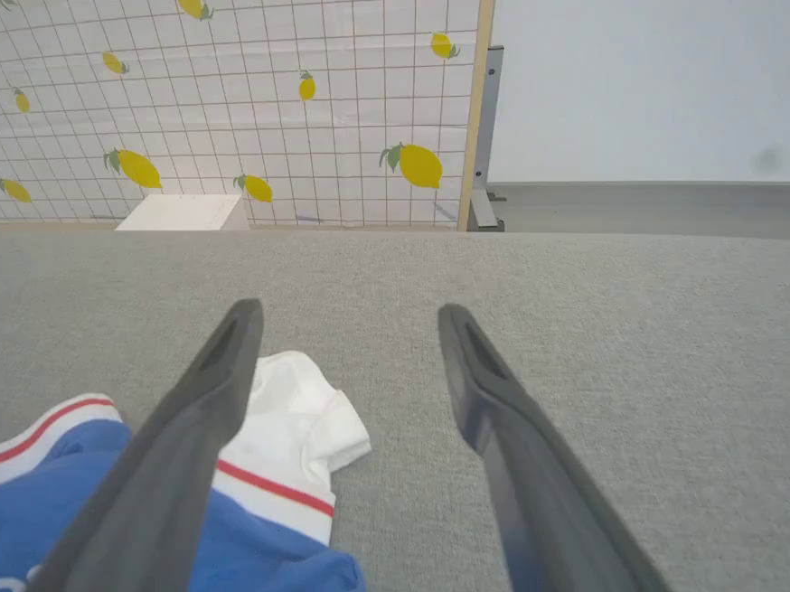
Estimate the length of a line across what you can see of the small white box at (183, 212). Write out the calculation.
True span ≈ 22.7 cm
Opposite edges: (131, 212), (244, 212)
Span in pixels = 244 - 131 = 113 px
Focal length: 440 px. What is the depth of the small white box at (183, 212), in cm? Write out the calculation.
Depth = focal length · true span / span in pixels = 440 · 22.7 / 113 = 88.4 cm
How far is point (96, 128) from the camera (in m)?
0.851
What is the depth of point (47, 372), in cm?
27.5
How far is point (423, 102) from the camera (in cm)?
72.5
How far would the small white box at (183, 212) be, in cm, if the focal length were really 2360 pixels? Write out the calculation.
Depth = focal length · true span / span in pixels = 2360 · 22.7 / 113 = 474.1 cm
